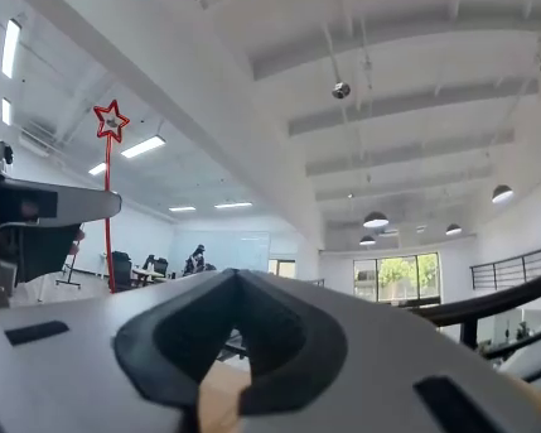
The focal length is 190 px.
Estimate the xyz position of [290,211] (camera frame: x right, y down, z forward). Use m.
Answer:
(0.364, -0.087, 3.476)

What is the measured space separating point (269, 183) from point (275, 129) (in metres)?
1.125

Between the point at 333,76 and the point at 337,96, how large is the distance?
0.991 m

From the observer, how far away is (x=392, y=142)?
365.2 centimetres

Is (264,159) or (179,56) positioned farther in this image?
(264,159)

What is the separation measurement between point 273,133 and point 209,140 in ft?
5.536

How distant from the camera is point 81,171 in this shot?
416.5 centimetres

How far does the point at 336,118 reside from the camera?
10.218 ft

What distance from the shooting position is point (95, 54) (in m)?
0.583

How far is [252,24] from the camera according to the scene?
4.953 feet

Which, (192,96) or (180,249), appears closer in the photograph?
(192,96)

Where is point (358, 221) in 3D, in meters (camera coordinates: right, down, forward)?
(3.199, 0.244, 6.880)

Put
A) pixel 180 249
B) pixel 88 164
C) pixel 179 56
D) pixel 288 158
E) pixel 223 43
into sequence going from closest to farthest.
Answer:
1. pixel 179 56
2. pixel 223 43
3. pixel 288 158
4. pixel 88 164
5. pixel 180 249

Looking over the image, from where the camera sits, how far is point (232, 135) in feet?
5.729

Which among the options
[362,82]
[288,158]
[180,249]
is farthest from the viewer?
[180,249]

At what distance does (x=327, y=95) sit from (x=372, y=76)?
30.04 inches

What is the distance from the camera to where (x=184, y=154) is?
4310mm

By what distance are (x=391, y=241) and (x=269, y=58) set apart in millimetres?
6610

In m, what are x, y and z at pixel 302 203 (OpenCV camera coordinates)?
(0.714, -0.276, 4.353)

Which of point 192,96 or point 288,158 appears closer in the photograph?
point 192,96

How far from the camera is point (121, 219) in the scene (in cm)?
528.9

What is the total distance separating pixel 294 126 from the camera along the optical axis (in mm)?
3414

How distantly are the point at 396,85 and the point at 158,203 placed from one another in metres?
7.591
